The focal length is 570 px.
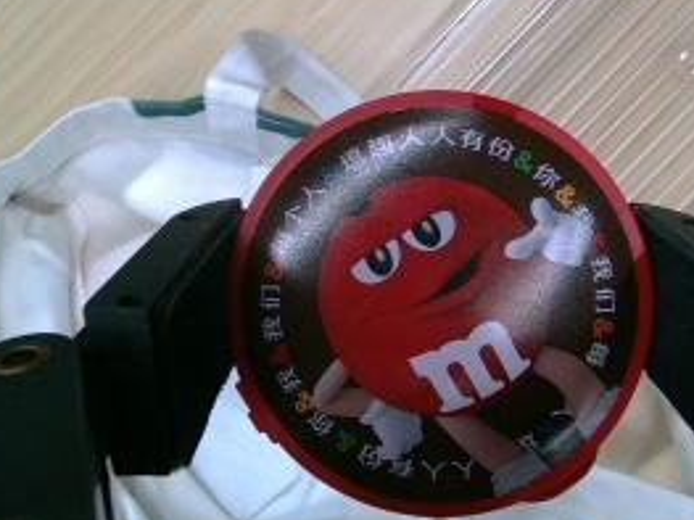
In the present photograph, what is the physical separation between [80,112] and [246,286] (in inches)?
7.75

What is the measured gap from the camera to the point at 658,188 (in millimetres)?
275

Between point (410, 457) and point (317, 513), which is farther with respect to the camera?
point (317, 513)

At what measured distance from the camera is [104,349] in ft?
0.243

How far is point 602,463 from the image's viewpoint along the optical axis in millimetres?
277

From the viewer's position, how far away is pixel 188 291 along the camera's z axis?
8.0 centimetres

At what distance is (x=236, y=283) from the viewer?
0.093m

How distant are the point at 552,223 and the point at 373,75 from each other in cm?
24.4

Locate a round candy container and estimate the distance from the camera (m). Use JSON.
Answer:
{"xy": [444, 320], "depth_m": 0.088}

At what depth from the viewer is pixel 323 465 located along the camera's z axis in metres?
0.091

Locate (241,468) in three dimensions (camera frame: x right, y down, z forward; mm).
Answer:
(-56, 113, 320)

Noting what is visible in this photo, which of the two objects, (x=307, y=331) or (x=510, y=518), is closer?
(x=307, y=331)

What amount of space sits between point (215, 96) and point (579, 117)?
0.180 m

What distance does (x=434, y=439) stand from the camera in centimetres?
8.8

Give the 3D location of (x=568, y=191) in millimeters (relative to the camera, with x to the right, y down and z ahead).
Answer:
(34, -11, 86)

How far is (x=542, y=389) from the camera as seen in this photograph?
0.087 m

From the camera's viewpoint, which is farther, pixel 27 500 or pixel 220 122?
pixel 220 122

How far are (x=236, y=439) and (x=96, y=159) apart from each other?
16.3 cm
